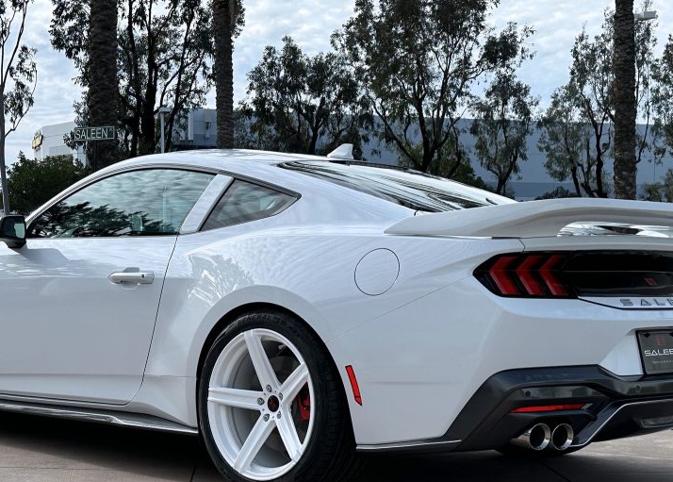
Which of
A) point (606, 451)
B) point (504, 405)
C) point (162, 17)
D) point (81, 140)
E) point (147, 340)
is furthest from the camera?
point (162, 17)

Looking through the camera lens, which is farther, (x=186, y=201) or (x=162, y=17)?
(x=162, y=17)

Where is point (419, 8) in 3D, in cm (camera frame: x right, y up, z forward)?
(327, 911, 4158)

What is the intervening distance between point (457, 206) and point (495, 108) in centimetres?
4148

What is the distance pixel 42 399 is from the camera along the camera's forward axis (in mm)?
5061

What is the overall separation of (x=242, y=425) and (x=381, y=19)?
39.6 meters

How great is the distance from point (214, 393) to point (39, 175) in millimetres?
48059

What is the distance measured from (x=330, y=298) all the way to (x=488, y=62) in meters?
40.3

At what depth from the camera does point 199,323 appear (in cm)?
439

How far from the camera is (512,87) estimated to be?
44.8 meters

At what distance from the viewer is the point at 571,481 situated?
16.2ft

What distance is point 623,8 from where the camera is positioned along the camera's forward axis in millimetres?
19875

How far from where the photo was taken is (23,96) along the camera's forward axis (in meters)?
46.7

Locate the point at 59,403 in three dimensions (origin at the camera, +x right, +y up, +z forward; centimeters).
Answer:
(-133, -78, 498)

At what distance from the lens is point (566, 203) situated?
3.69 m

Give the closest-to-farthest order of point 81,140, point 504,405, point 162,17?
point 504,405, point 81,140, point 162,17

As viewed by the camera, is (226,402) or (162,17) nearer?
(226,402)

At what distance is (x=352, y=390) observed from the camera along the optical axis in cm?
391

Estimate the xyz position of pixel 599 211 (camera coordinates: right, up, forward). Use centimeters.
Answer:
(94, 10, 378)

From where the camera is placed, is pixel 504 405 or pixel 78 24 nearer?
pixel 504 405

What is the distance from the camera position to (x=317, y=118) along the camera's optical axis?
47250 millimetres

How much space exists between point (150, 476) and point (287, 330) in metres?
1.19

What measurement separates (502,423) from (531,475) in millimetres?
1472
